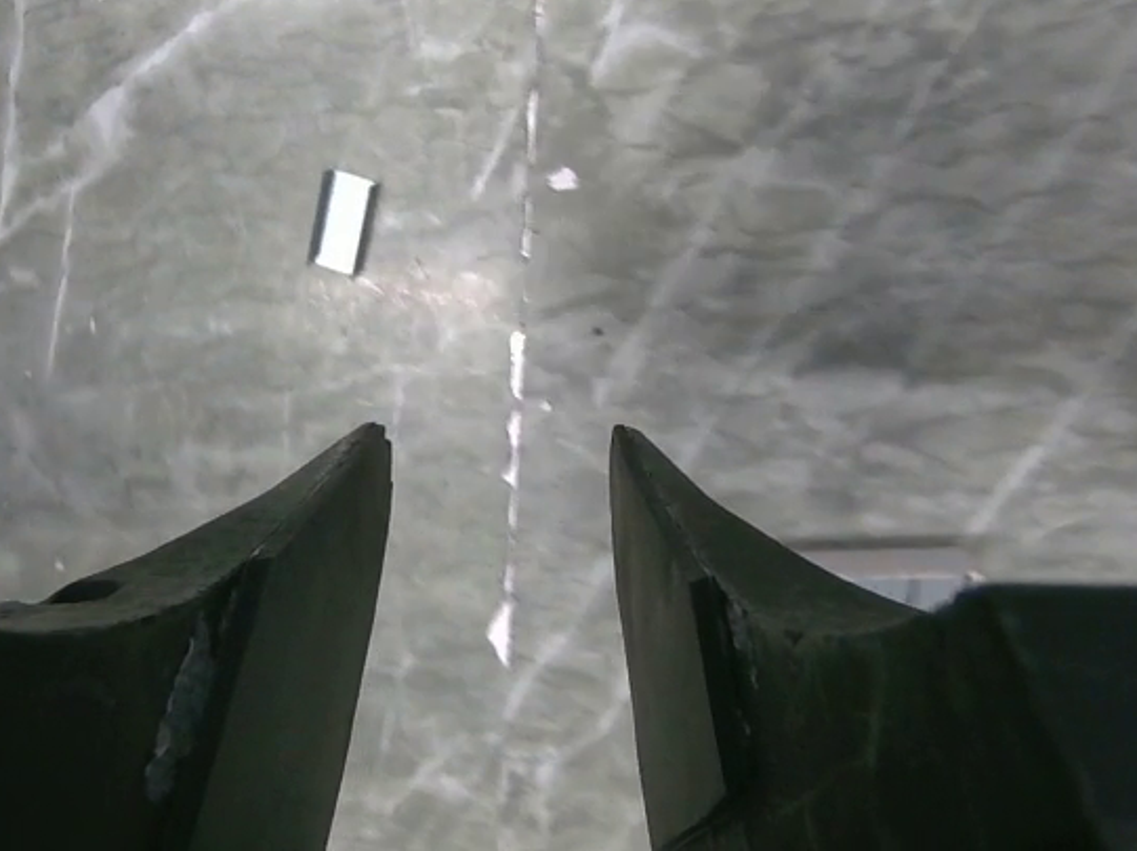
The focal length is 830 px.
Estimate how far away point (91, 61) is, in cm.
21.2
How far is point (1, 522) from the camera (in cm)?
26.8
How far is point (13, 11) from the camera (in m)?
0.210
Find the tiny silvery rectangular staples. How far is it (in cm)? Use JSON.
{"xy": [345, 221], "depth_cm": 21.6}
